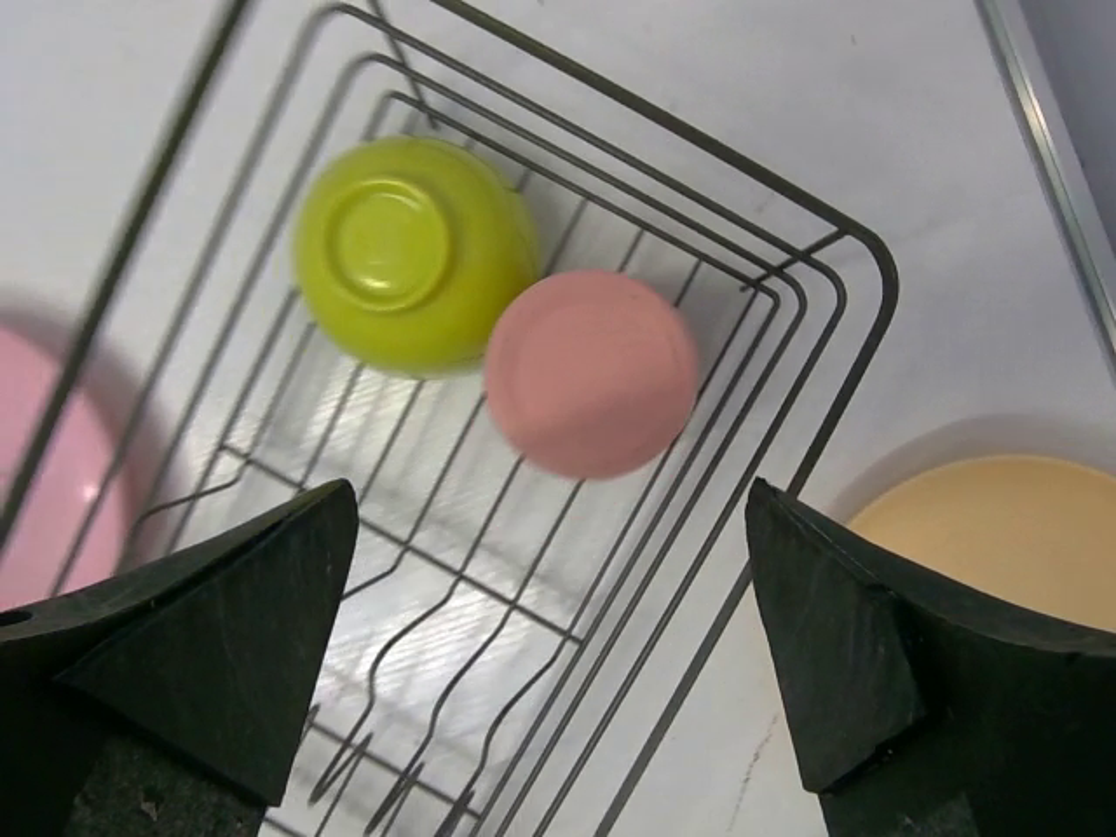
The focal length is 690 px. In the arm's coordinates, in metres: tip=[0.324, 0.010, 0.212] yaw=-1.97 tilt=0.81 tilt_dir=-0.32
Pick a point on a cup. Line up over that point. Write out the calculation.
Cup: at (590, 370)
Going straight down, the gripper lands at: (569, 467)
Gap right in the picture ≈ 0.007 m
Gap up in the picture ≈ 0.028 m
Picture right, in the arm's axes = (cos(yaw), sin(yaw)) = (cos(-1.97), sin(-1.97)) = (-0.389, -0.921)
Picture up, in the arm's axes = (-sin(yaw), cos(yaw)) = (0.921, -0.389)
Move = gap right × picture right + gap up × picture up = 0.007 × (-0.389, -0.921) + 0.028 × (0.921, -0.389) = (0.023, -0.017) m
Target = tip + move = (0.324, 0.010) + (0.023, -0.017) = (0.347, -0.007) m
Distance to move = √(0.023² + (-0.017)²) = 0.029 m
Lined up before the move (within 0.02 m)? 0.029 ≥ 0.02, so no
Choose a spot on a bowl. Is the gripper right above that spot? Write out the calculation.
Bowl: at (410, 253)
Going straight down, the gripper lands at: (569, 467)
Gap right in the picture ≈ -0.069 m
Gap up in the picture ≈ 0.073 m
Picture right, in the arm's axes = (cos(yaw), sin(yaw)) = (cos(-1.97), sin(-1.97)) = (-0.389, -0.921)
Picture up, in the arm's axes = (-sin(yaw), cos(yaw)) = (0.921, -0.389)
Move = gap right × picture right + gap up × picture up = -0.069 × (-0.389, -0.921) + 0.073 × (0.921, -0.389) = (0.094, 0.035) m
Target = tip + move = (0.324, 0.010) + (0.094, 0.035) = (0.418, 0.045) m
Distance to move = √(0.094² + 0.035²) = 0.100 m
Lined up (within 0.02 m)? 0.100 ≥ 0.02, so no
